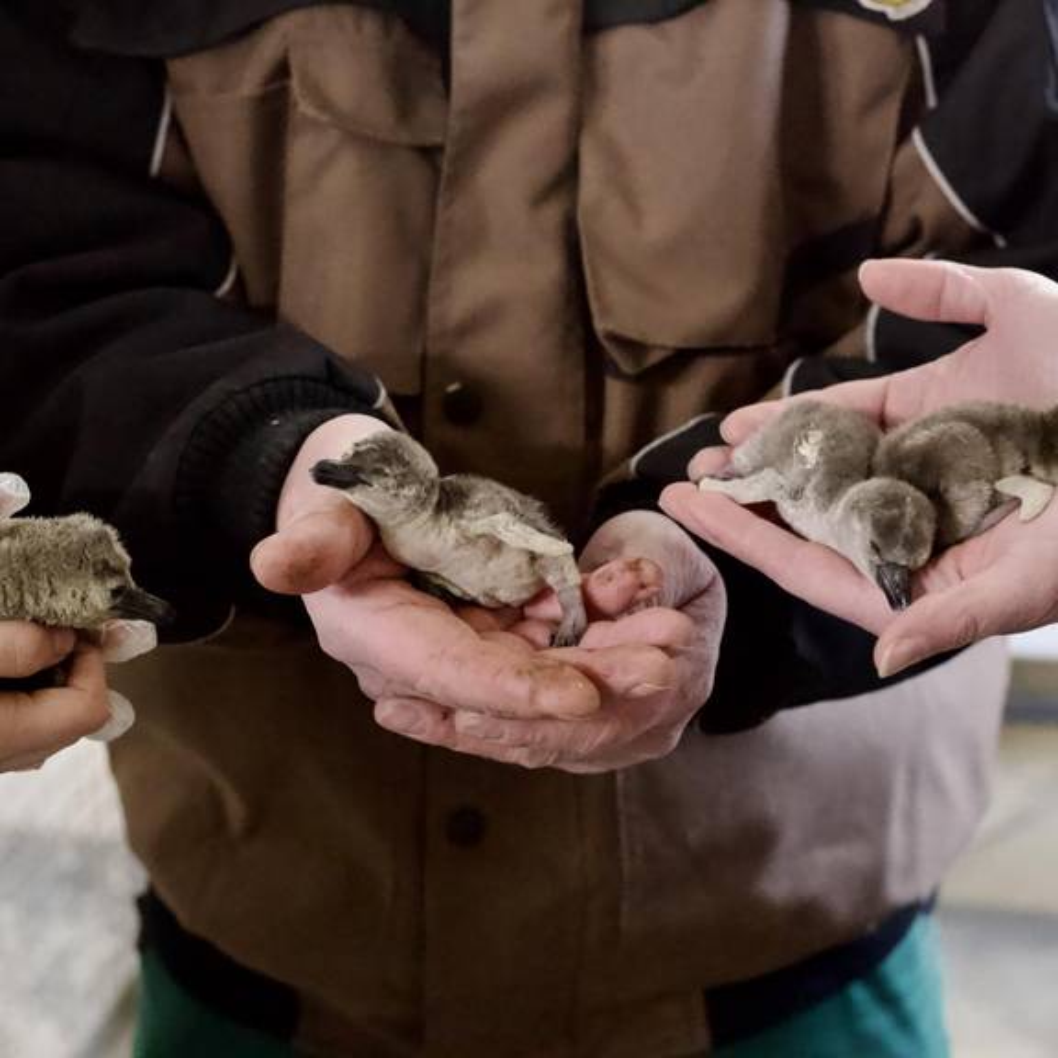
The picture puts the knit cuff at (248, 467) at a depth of 98.8 centimeters.
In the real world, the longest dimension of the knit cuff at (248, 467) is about 9.2 centimeters.
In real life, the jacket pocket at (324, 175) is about 18.9 centimeters long.
